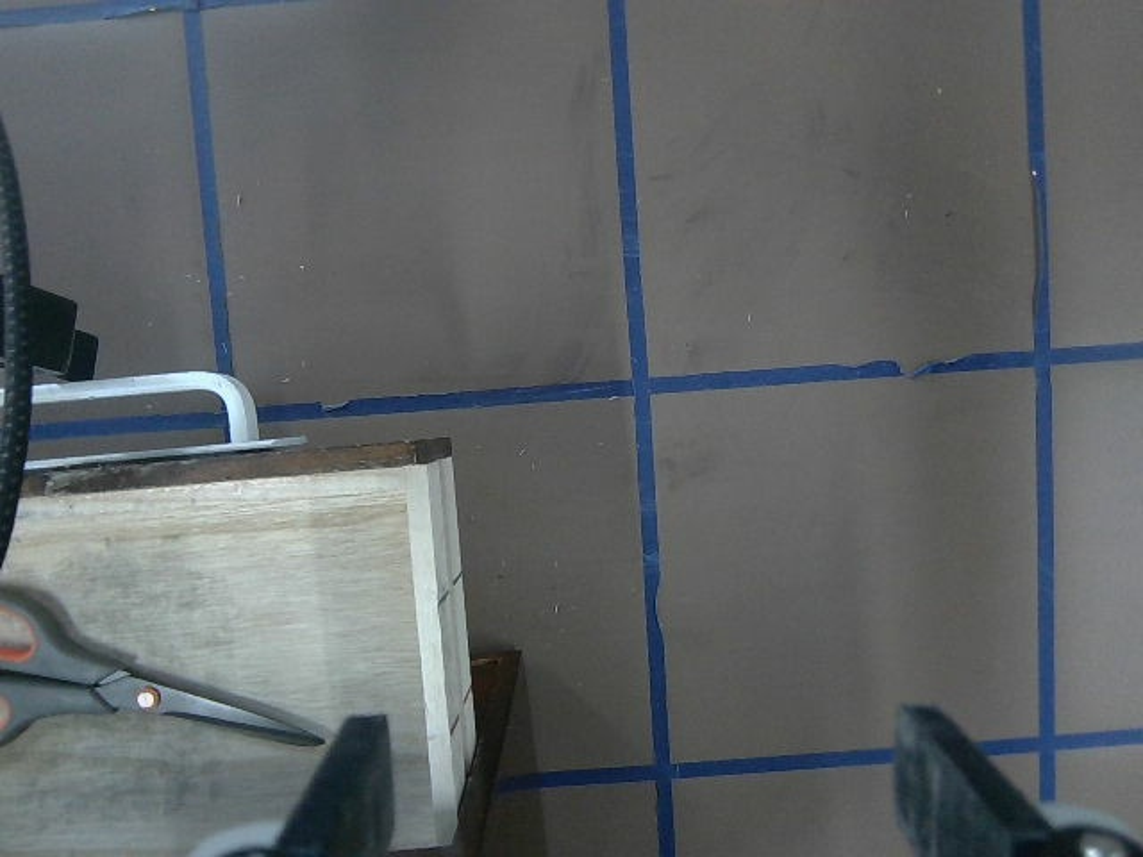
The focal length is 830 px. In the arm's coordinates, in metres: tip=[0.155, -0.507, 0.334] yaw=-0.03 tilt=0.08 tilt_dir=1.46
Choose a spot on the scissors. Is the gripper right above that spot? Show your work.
Scissors: at (54, 673)
Where the gripper would land: (598, 514)
Offset right in the picture ~ -0.245 m
Offset up in the picture ~ -0.050 m
Picture right, in the arm's axes = (cos(yaw), sin(yaw)) = (cos(-0.03), sin(-0.03)) = (1.000, -0.030)
Picture up, in the arm's axes = (-sin(yaw), cos(yaw)) = (0.030, 1.000)
Move = offset right * picture right + offset up * picture up = -0.245 * (1.000, -0.030) + (-0.050) * (0.030, 1.000) = (-0.246, -0.043) m
Goal = tip + move = (0.155, -0.507) + (-0.246, -0.043) = (-0.091, -0.550) m
Length of the move = sqrt((-0.246)**2 + (-0.043)**2) = 0.250 m
Lined up (within 0.02 m)? 0.250 >= 0.02, so no
